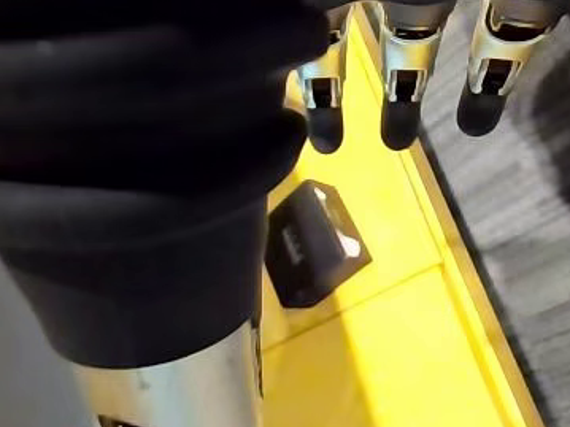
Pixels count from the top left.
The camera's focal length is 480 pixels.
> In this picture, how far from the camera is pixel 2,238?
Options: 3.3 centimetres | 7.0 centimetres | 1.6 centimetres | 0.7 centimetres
7.0 centimetres
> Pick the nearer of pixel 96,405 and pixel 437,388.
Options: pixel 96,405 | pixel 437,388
pixel 96,405
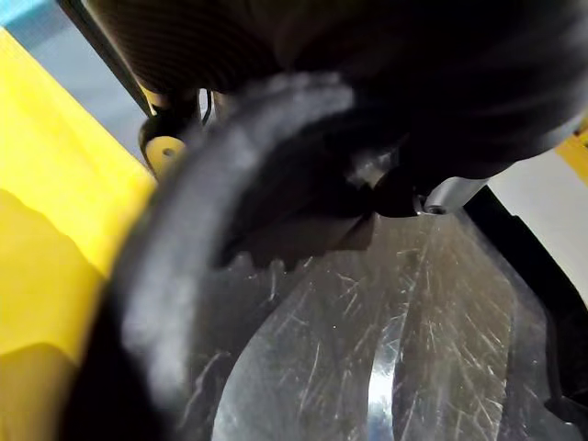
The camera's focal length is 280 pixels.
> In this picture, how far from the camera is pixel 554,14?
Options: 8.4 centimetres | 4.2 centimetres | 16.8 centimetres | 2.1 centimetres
4.2 centimetres
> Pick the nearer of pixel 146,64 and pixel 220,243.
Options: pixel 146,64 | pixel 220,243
pixel 146,64
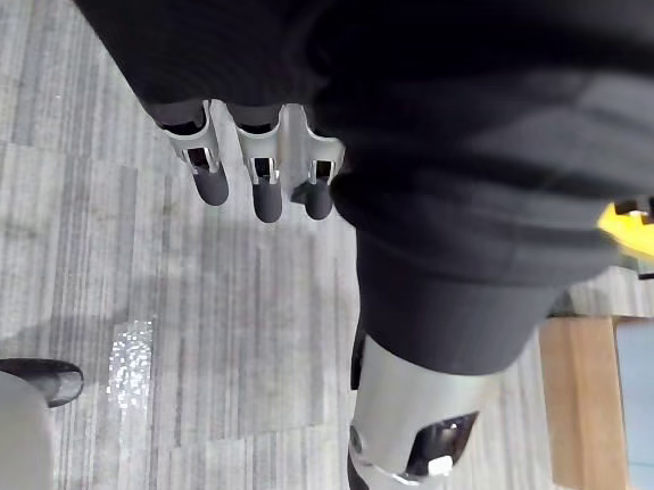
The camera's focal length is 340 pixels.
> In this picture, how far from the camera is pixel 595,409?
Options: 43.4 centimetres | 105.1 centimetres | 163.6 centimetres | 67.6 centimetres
105.1 centimetres
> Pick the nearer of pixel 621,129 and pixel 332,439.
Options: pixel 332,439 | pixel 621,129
pixel 621,129
